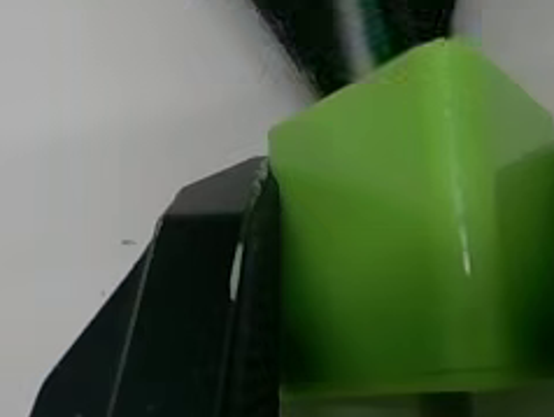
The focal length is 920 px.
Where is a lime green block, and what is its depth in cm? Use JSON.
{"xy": [422, 224], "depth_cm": 7.9}
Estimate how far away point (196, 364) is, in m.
0.065
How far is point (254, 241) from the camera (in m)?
0.077
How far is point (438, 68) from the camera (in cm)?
8.1
